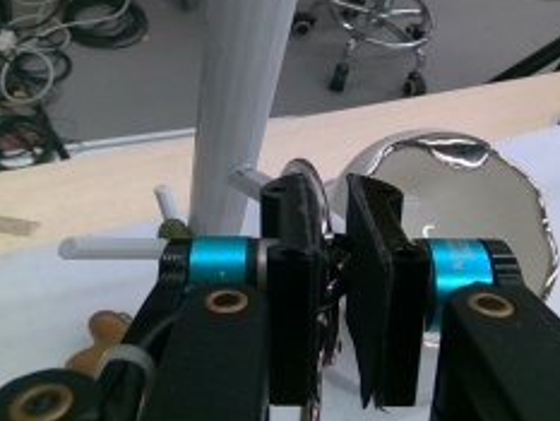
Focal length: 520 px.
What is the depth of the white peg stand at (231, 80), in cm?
13.2
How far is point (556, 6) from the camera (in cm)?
193.3
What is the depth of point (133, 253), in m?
0.179
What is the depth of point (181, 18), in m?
1.485
